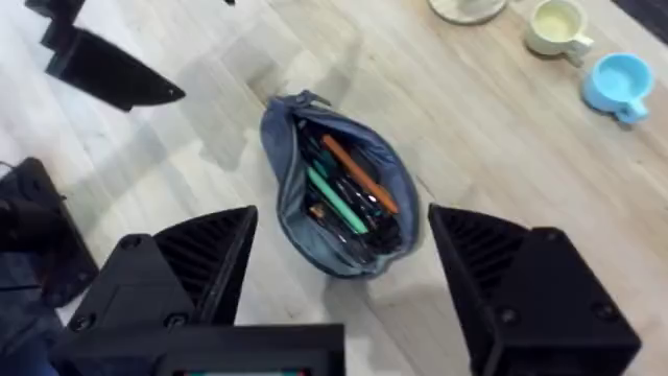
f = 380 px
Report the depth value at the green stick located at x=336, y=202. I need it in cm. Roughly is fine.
It's roughly 41 cm from the lens.

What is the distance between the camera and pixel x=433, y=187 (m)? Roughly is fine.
That's 0.44 m.

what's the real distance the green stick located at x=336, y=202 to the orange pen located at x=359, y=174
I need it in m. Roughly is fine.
My estimate is 0.04 m.

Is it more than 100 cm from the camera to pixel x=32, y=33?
no

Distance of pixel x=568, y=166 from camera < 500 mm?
yes

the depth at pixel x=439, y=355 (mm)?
395 mm from the camera.

